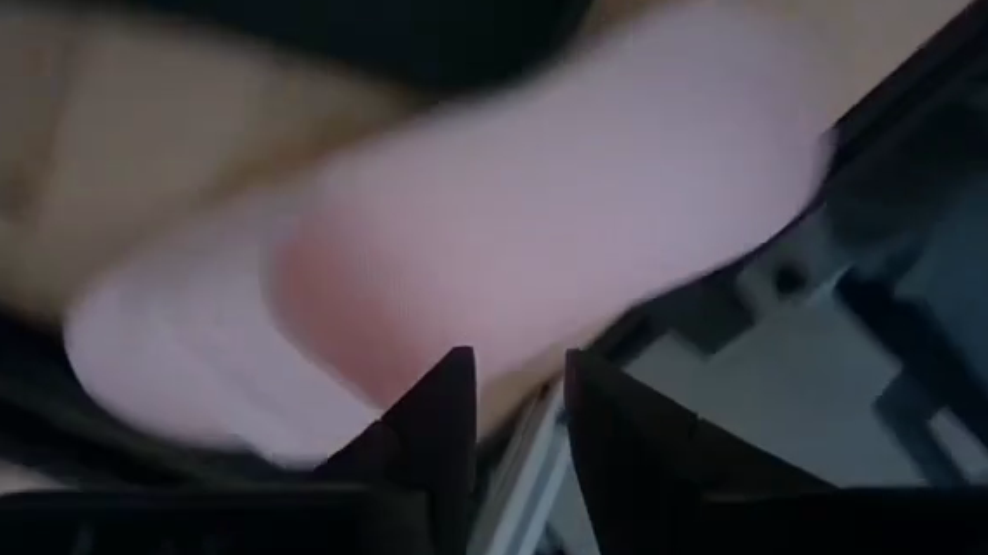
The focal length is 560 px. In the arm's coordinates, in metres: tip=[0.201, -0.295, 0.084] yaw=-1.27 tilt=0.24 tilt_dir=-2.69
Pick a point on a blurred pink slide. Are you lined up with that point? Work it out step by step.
Blurred pink slide: at (430, 262)
Spot straight below the gripper: (496, 222)
Offset right in the picture: about -0.019 m
Offset up in the picture: about -0.015 m
Picture right, in the arm's axes = (cos(yaw), sin(yaw)) = (cos(-1.27), sin(-1.27)) = (0.296, -0.955)
Picture up, in the arm's axes = (-sin(yaw), cos(yaw)) = (0.955, 0.296)
Move = offset right * picture right + offset up * picture up = -0.019 * (0.296, -0.955) + (-0.015) * (0.955, 0.296) = (-0.020, 0.014) m
Goal = tip + move = (0.201, -0.295) + (-0.020, 0.014) = (0.181, -0.281) m
Distance to move = sqrt((-0.020)^2 + 0.014^2) = 0.024 m
Lined up (within 0.02 m)? 0.024 >= 0.02, so no
